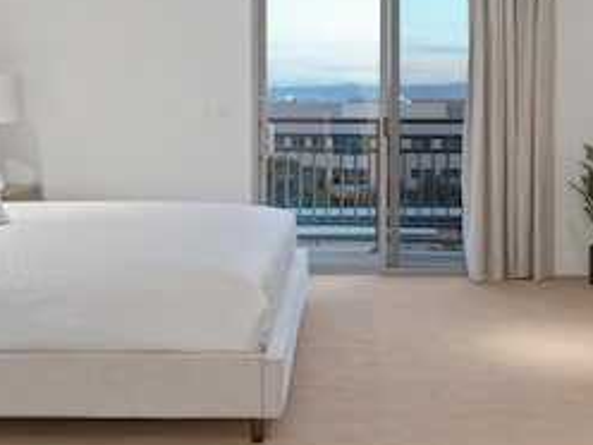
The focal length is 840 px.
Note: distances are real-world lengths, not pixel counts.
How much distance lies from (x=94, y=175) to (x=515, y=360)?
313 centimetres

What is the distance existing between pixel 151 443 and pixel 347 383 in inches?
35.1

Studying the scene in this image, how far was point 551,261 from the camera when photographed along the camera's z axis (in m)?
5.60

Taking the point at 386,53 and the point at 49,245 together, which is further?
the point at 386,53

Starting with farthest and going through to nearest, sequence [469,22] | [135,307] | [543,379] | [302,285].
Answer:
[469,22] → [302,285] → [543,379] → [135,307]

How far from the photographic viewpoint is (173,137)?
5705mm

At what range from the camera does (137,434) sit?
320 cm

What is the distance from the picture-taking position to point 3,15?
5.65m

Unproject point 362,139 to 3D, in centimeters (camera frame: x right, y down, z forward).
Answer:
(46, -57, 576)

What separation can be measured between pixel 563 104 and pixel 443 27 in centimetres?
96

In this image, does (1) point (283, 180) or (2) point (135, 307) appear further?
(1) point (283, 180)

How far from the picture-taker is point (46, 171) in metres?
5.78

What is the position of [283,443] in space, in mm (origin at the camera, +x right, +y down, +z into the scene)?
(-35, 752, 3070)

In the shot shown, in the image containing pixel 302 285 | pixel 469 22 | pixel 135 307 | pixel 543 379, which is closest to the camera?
pixel 135 307

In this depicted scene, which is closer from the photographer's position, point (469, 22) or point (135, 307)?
point (135, 307)

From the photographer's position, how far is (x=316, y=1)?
18.3 ft

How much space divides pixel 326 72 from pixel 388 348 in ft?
7.37

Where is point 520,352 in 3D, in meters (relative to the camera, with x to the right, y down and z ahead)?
(1.06, 0.61, 4.02)

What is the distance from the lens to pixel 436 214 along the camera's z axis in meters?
5.88

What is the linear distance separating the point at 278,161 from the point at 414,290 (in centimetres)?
133

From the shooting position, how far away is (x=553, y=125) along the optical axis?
5508 millimetres

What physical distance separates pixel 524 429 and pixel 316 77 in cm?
317

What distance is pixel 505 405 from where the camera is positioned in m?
3.36
